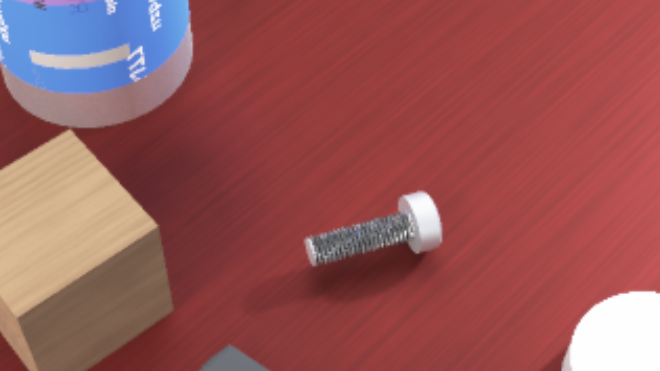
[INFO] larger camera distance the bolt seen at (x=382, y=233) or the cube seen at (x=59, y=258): the bolt
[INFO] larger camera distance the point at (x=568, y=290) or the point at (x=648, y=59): the point at (x=648, y=59)
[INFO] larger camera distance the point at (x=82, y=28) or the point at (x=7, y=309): the point at (x=82, y=28)
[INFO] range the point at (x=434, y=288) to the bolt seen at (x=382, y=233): 19 mm
